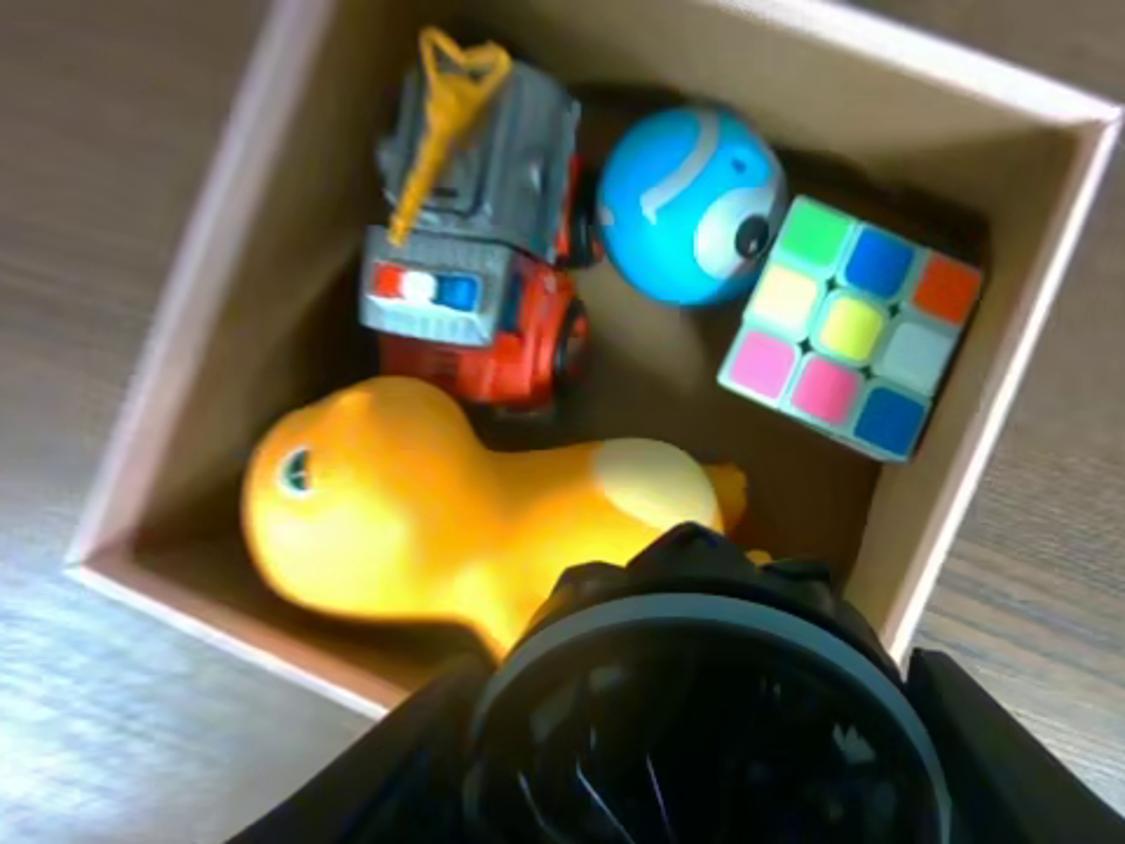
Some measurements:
Question: the smooth blue ball seen at 692,195, width
Use centimeters.
Answer: 5.0 cm

Question: the pastel-faced puzzle cube seen at 863,296, width
Use centimeters.
Answer: 5.5 cm

Question: Give me the depth of the orange toy seen at 411,526. Use centimeters.
Answer: 18.2 cm

Question: Tell me the distance from the viewpoint to the smooth blue ball seen at 692,195. Use centimeters.
Answer: 20.3 cm

